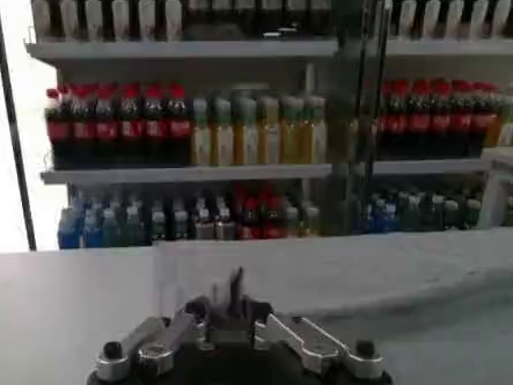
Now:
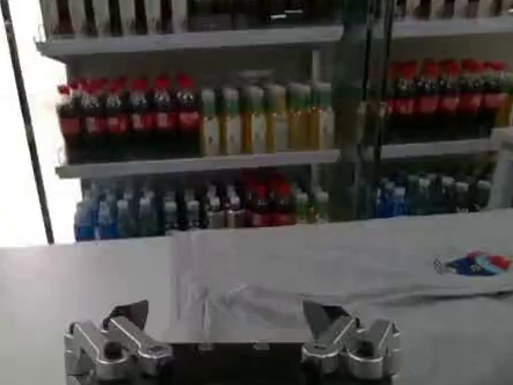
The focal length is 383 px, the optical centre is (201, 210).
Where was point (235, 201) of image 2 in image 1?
[225, 213]
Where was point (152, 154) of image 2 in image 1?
[141, 162]
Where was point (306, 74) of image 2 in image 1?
[299, 88]
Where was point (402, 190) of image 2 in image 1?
[393, 207]
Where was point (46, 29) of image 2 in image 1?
[37, 31]
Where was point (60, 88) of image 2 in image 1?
[49, 92]
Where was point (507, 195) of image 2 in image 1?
[497, 215]
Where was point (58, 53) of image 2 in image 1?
[48, 56]
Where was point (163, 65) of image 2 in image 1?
[156, 73]
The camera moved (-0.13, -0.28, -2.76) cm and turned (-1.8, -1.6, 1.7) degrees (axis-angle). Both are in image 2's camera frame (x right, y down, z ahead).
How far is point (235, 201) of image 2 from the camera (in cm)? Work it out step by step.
In image 1: (225, 213)
Lens distortion: small
With the camera's turn undone = (225, 213) rotated by (1.8, 1.6, -1.7) degrees = (236, 200)
Disparity in x = 236 − 235 = 1 px, too small to triangulate
Depth by eye ≈ 124.5 cm
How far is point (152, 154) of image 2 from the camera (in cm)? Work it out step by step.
In image 1: (141, 162)
Lens distortion: small
With the camera's turn undone = (141, 162) rotated by (1.8, 1.6, -1.7) degrees = (150, 152)
Disparity in x = 150 − 152 = -2 px, too small to triangulate
Depth by eye ≈ 117.7 cm
